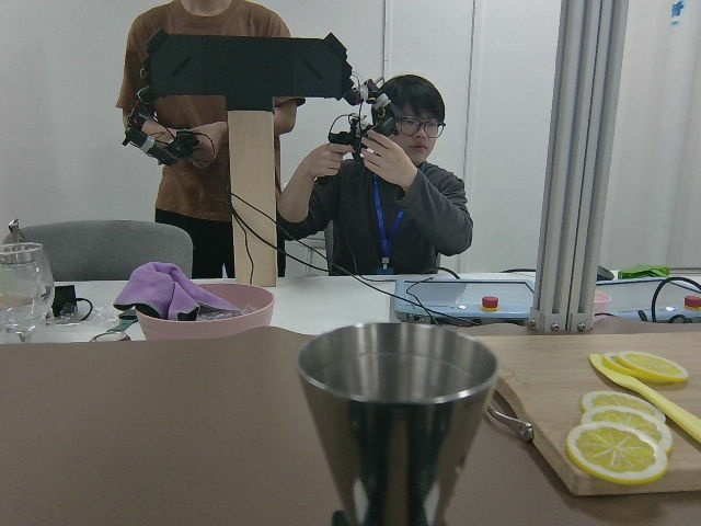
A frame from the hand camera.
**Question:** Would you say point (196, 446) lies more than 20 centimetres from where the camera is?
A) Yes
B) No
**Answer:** A

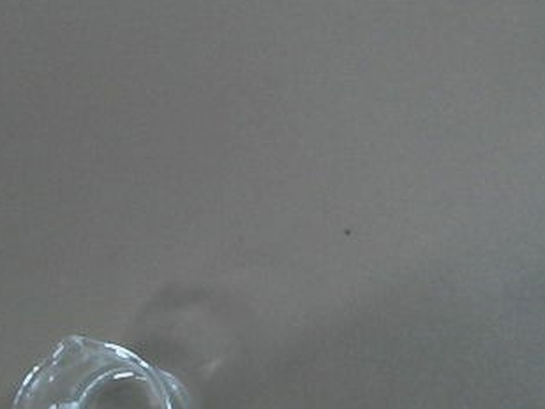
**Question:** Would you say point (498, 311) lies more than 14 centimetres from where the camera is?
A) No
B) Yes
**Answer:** B

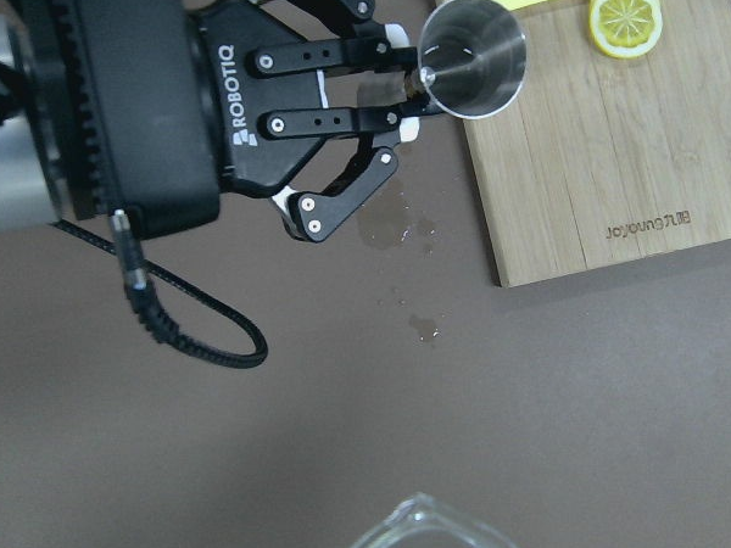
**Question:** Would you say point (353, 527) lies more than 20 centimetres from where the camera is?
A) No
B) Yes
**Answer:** B

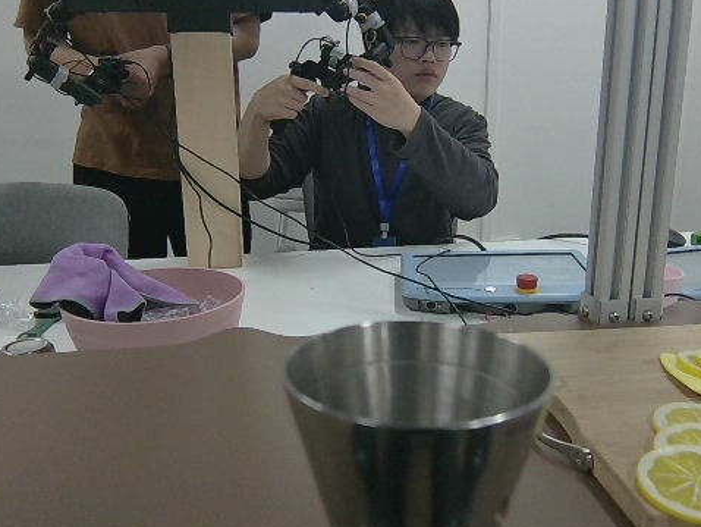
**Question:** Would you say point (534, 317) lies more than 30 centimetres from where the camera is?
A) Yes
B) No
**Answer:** A

